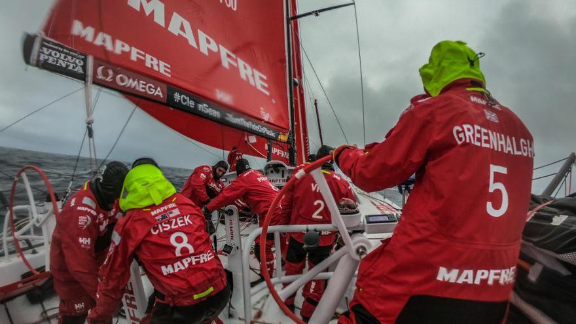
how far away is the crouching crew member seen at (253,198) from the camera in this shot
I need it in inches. 119.8
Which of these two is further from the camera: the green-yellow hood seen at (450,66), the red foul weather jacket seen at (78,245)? red foul weather jacket
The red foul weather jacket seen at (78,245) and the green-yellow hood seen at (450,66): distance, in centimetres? 218.3
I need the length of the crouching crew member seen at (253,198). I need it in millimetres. 1143
